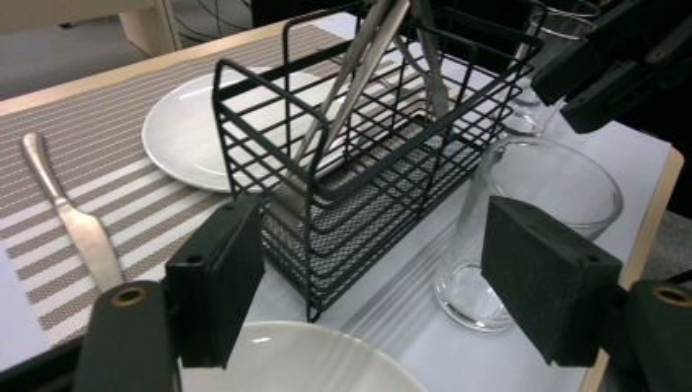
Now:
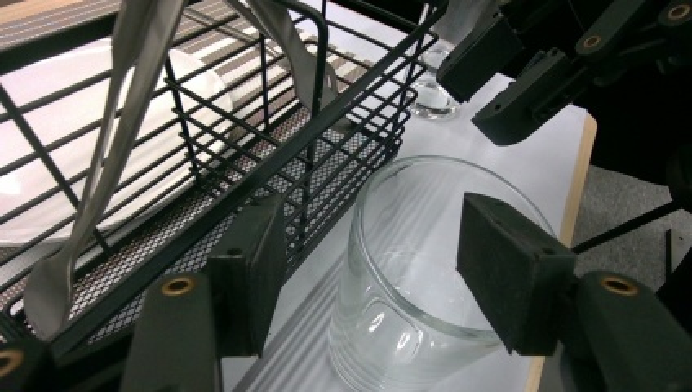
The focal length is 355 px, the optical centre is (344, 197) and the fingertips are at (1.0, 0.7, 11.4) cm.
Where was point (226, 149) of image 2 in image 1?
[365, 141]
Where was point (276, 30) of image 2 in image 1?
[430, 54]
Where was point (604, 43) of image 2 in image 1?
[667, 55]
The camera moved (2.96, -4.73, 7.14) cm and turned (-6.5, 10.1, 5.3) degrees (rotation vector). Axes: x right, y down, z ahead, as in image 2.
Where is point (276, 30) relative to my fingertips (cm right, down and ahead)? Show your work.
Match in image 1: (430, 54)
Lens distortion: small
With the camera's turn undone = (430, 54) rotated by (6.5, -10.1, -5.3) degrees = (353, 4)
Shift in x = 353 − 276 = 77 px
Pixels from centre = 353 − 344 = 9 px
Depth = (focal length × move right − pixels from centre × move ahead) / shift = (355 × 2.96 − 9 × 7.14) / 77 = (1050.8 − 64.26) / 77 = 986.54 / 77 = 12.8 cm
Right of the camera = (x − centre x) × depth / focal length = (276 − 344) × 12.8 / 355 = -2.5 cm
Down from the camera = (y − centre y) × depth / focal length = (30 − 197) × 12.8 / 355 = -6.0 cm
From the fingertips = (right, down, depth) − fingertips = (-2.5, -6.0, 12.8) − (1.0, 0.7, 11.4) = (-3.5, -6.7, 1.4) cm
Between the fingers? no
